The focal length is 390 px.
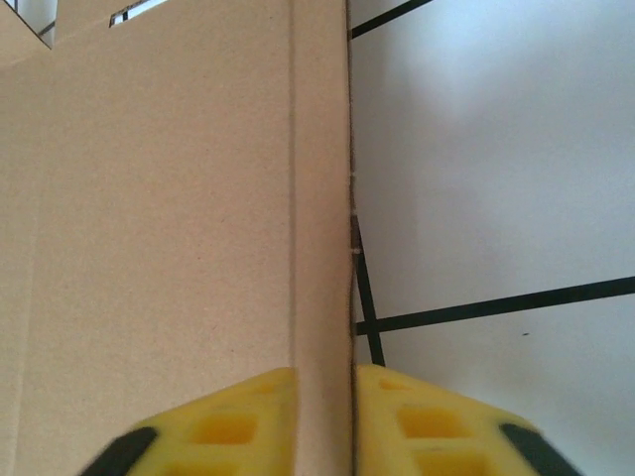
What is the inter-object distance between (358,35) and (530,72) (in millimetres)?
58

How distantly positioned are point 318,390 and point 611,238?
9.2cm

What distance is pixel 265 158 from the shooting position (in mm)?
148

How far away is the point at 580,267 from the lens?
9.9 centimetres

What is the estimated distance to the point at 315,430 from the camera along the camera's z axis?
124 millimetres

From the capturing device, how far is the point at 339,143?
0.133 meters

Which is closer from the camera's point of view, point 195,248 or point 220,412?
point 220,412

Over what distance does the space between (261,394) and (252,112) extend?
11.3cm

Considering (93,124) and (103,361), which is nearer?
(103,361)

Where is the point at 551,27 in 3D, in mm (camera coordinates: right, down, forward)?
(66, -60, 109)

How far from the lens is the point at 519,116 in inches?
4.33

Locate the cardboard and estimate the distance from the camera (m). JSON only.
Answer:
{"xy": [168, 199], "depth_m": 0.169}

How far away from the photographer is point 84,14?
8.44 inches

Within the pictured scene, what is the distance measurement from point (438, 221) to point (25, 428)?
0.710ft

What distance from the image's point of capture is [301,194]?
13.9 centimetres

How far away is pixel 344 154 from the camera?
0.130 metres

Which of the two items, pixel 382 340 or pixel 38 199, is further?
pixel 38 199

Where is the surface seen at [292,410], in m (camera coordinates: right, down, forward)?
(-0.005, 0.032, 0.075)
